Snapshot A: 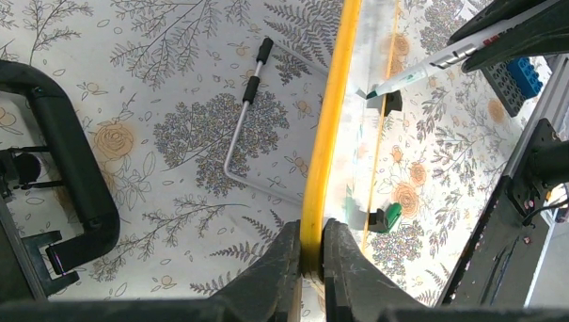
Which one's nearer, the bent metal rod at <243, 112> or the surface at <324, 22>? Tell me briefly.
The bent metal rod at <243, 112> is in front.

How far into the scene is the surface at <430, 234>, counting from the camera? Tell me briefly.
466 millimetres.

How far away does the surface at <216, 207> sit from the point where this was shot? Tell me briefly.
I'd estimate 350 millimetres.

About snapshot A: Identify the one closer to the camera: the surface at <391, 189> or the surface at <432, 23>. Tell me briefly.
Should be the surface at <391, 189>.

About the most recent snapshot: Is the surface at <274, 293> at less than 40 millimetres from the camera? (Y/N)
N

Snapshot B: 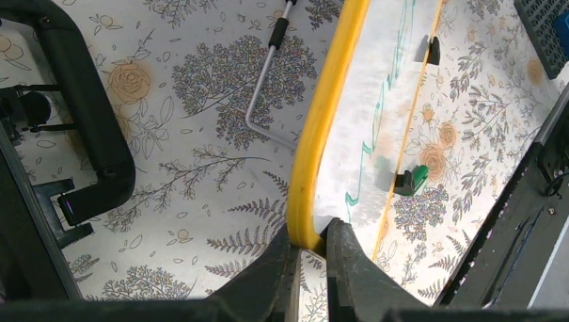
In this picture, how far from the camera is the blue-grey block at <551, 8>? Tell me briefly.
Around 574 millimetres.

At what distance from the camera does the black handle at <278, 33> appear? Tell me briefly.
It's 355 millimetres away.

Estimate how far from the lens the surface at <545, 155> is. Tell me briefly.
The camera is 532 millimetres from the surface at <545, 155>.

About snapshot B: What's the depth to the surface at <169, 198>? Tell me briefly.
The surface at <169, 198> sits about 303 millimetres away.

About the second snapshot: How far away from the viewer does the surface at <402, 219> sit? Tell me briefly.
The depth is 405 millimetres.

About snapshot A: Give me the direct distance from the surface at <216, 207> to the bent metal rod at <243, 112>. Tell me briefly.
approx 92 millimetres

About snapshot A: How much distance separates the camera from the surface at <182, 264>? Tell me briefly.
Depth: 325 millimetres.

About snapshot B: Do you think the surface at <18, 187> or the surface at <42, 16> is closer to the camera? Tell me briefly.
The surface at <18, 187>, I think.

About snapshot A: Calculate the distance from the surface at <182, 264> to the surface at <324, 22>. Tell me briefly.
They're about 305 millimetres apart.

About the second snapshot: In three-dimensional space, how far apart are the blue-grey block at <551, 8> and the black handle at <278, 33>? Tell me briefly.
About 473 millimetres, straight-line.

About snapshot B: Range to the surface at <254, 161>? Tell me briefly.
The surface at <254, 161> sits about 337 millimetres away.

